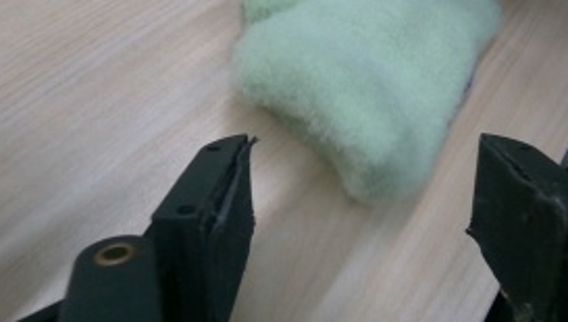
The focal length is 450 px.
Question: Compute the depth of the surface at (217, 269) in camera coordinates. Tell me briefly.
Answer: 75 millimetres from the camera.

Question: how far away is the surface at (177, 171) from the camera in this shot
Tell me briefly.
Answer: I'd say 135 millimetres.

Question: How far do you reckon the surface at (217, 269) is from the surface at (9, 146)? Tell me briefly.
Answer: About 86 millimetres, straight-line.

